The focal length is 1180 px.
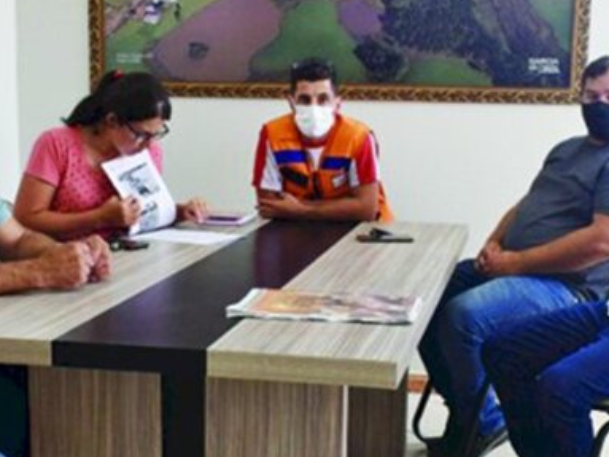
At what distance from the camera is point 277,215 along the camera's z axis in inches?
149

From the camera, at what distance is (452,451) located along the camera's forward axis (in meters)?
3.54

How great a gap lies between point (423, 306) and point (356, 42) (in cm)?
209

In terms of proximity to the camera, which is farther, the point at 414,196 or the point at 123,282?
the point at 414,196

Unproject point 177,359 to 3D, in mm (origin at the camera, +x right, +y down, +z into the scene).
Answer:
(-225, 231, 2069)

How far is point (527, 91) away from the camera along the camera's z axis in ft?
14.1

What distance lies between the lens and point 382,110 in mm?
4414

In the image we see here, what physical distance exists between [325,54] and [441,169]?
0.61 meters

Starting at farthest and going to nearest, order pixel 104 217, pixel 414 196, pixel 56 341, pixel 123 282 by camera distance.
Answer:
pixel 414 196
pixel 104 217
pixel 123 282
pixel 56 341

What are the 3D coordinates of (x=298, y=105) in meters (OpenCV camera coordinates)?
(-0.02, -0.39, 3.84)

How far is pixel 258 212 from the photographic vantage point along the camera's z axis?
3.86 m

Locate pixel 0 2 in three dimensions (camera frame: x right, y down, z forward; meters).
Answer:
(-1.15, -0.86, 4.52)

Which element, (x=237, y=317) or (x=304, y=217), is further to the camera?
(x=304, y=217)

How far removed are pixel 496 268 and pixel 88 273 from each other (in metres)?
1.43

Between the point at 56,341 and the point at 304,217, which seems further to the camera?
the point at 304,217

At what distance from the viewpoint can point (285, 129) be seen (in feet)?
13.0

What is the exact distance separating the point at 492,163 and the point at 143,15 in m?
1.45

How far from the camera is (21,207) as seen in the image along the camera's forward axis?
344cm

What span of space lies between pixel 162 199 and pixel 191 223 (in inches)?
5.9

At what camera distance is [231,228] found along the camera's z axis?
3568 mm

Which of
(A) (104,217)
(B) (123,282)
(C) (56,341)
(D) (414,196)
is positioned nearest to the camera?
(C) (56,341)

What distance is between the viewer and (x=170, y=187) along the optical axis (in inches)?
183

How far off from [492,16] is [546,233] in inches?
42.2
